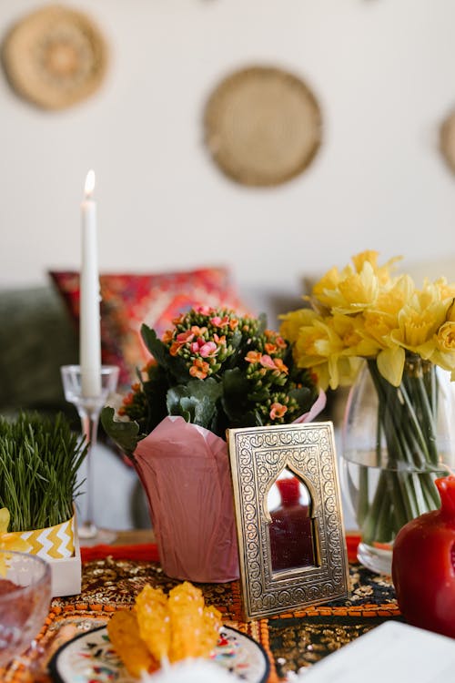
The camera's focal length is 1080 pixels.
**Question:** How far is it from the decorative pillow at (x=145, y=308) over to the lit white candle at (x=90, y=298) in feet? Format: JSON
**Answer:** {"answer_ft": 3.0}

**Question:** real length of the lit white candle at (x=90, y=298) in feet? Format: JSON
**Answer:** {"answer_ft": 0.9}

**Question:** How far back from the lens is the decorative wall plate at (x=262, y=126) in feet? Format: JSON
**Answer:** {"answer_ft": 9.3}

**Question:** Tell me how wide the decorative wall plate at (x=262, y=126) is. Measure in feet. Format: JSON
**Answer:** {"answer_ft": 1.0}

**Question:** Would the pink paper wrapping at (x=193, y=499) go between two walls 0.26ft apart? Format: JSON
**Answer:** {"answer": false}

